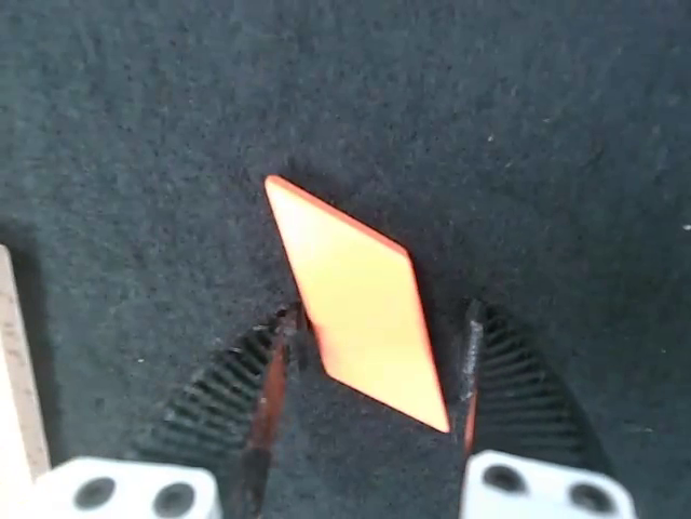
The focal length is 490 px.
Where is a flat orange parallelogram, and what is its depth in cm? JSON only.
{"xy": [357, 302], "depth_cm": 11.9}
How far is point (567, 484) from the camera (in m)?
0.075
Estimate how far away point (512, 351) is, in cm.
10.4
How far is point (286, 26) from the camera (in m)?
0.099
